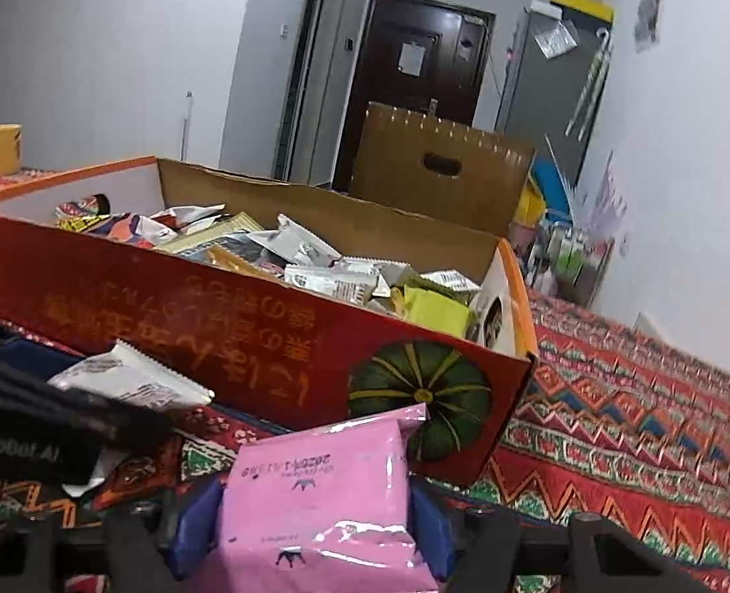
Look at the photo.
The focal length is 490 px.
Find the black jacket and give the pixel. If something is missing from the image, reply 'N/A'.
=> N/A
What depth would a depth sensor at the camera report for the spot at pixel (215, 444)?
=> Approx. 0.194 metres
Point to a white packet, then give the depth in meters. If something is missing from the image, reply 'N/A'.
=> (128, 379), 0.190 metres
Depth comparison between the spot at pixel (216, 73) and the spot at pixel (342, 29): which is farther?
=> The spot at pixel (342, 29)
